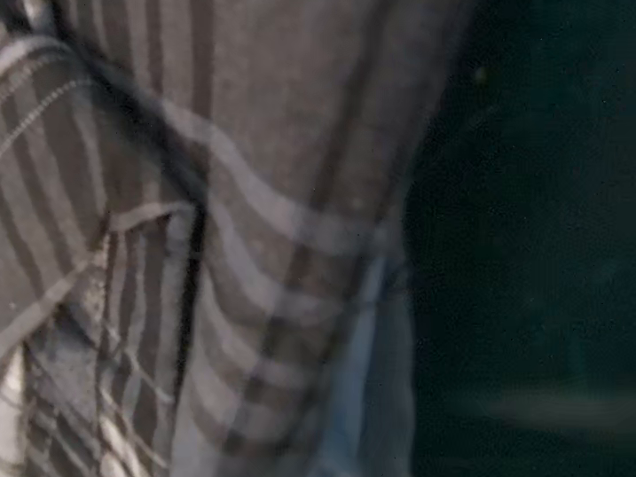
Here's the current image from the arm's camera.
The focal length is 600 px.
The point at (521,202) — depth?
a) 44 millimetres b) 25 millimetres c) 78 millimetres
c
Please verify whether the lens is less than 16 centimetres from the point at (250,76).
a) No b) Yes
b
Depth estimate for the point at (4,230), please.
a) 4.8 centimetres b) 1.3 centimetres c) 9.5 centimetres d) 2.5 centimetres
c
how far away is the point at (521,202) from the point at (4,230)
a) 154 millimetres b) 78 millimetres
b
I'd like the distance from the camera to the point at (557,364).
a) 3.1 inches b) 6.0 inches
a
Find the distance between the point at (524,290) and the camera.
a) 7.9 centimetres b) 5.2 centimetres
a
